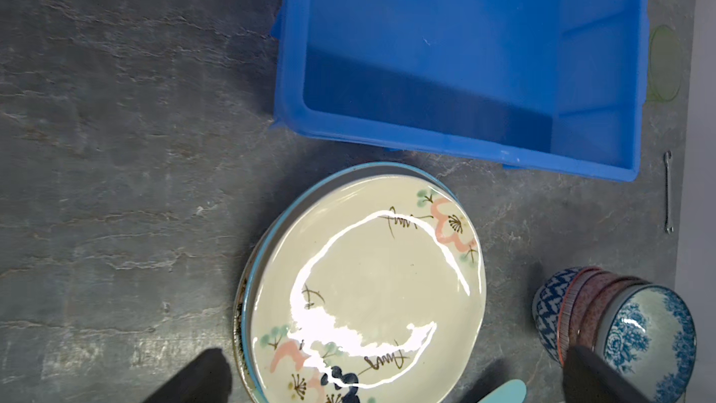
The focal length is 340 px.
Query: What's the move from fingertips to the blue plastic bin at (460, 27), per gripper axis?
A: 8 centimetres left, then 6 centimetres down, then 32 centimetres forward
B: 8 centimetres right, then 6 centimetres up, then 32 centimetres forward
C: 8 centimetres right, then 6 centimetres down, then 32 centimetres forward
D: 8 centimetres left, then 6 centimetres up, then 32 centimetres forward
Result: B
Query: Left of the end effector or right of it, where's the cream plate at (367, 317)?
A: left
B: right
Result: A
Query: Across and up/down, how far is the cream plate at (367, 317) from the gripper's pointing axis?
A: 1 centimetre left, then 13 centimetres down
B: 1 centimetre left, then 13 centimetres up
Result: A
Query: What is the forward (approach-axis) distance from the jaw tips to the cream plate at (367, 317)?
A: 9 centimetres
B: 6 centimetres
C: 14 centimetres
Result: C
